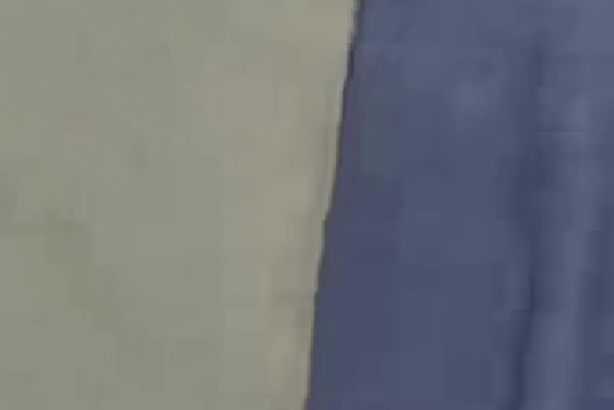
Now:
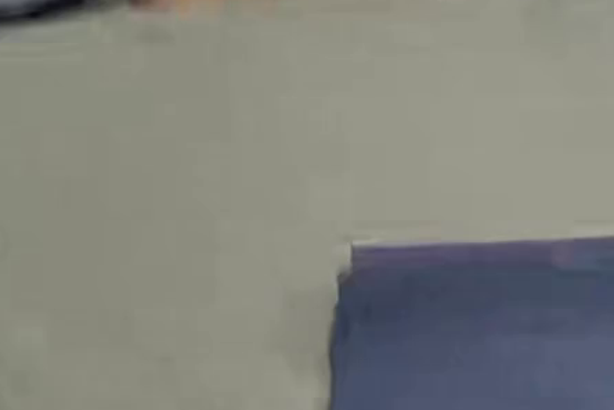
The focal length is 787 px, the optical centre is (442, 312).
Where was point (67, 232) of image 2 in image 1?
out of view
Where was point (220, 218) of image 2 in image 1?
out of view
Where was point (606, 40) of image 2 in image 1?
out of view
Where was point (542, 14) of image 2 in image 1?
out of view
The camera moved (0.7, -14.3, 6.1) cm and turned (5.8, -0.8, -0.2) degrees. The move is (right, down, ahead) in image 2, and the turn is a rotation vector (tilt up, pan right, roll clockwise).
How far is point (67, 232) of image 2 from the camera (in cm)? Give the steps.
Match in image 1: out of view, so can't triangulate
Estimated depth: about 45.6 cm
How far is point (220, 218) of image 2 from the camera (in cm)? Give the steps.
Match in image 1: out of view, so can't triangulate
Estimated depth: about 45.7 cm
